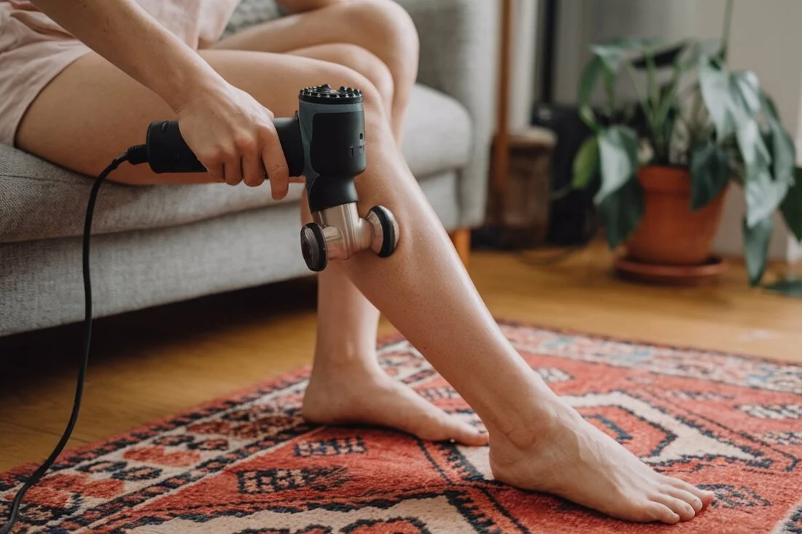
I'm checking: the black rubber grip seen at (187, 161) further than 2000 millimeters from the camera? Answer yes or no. No.
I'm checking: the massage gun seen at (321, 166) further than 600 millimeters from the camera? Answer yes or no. Yes.
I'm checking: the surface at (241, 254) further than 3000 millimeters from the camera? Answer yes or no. No.
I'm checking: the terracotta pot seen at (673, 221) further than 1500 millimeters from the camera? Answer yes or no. Yes.
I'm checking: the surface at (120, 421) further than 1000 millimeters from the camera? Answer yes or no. Yes.
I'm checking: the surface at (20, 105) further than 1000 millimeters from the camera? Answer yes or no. Yes.
